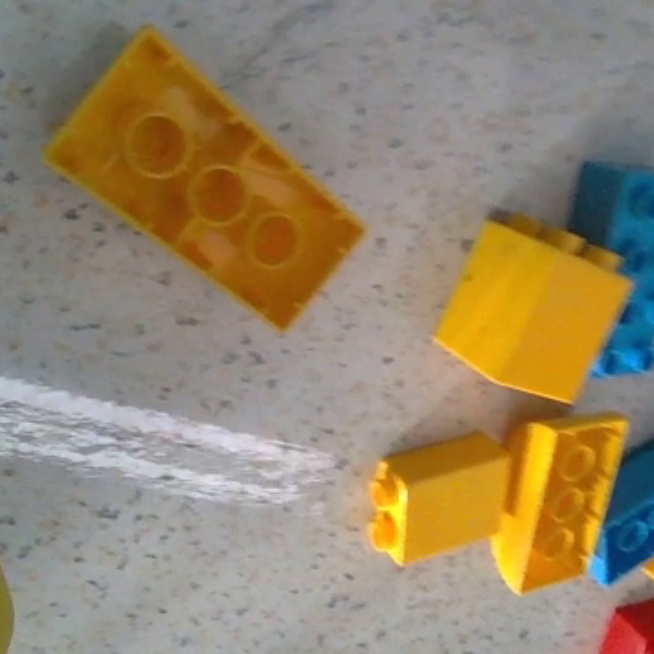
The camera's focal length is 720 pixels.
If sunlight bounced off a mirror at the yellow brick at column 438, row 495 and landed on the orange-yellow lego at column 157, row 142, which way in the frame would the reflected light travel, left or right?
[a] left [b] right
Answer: [a] left
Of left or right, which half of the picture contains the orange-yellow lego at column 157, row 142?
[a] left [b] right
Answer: [a] left
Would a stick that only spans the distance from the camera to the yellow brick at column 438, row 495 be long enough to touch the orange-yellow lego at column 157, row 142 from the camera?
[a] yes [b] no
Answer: [a] yes
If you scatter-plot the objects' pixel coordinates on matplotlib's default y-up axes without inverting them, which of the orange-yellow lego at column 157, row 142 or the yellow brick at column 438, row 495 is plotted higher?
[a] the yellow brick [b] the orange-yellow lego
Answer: [a] the yellow brick
